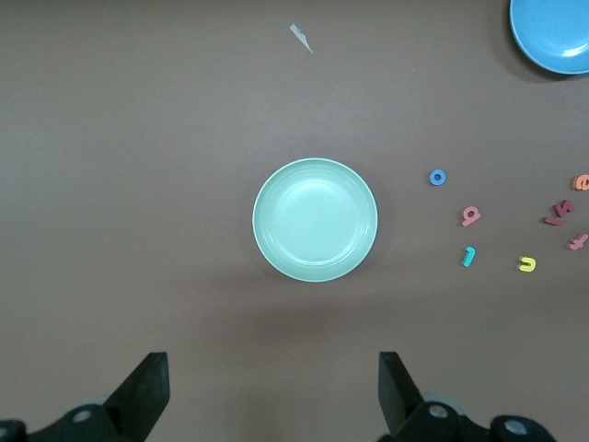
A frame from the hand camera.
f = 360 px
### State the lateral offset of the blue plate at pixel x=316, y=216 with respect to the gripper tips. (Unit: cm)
4.0 cm to the right to line up with the blue plate at pixel x=316, y=216.

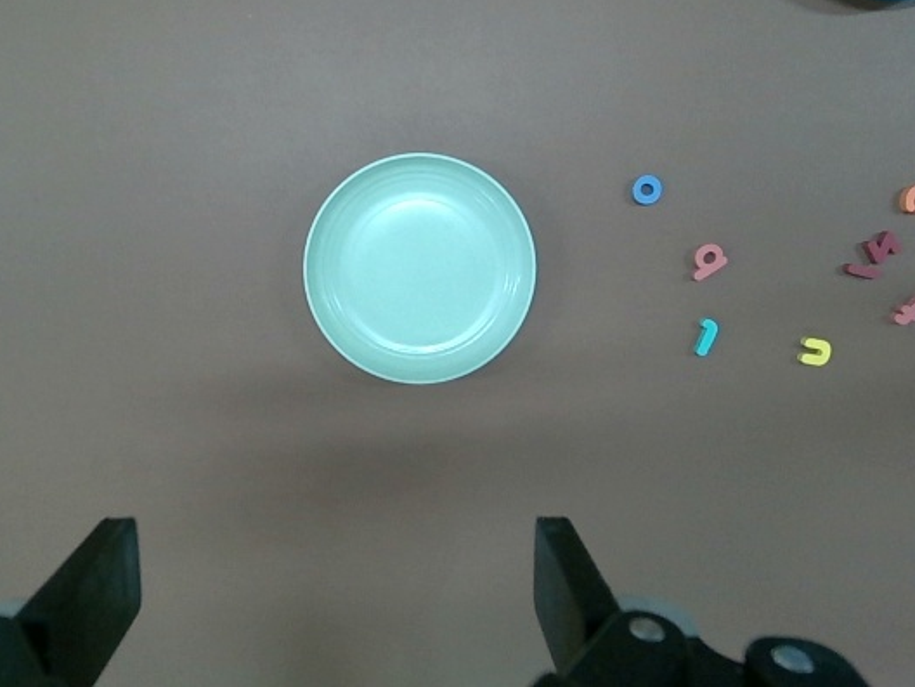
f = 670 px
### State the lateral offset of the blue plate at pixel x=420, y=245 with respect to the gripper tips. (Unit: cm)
4.3 cm to the right to line up with the blue plate at pixel x=420, y=245.

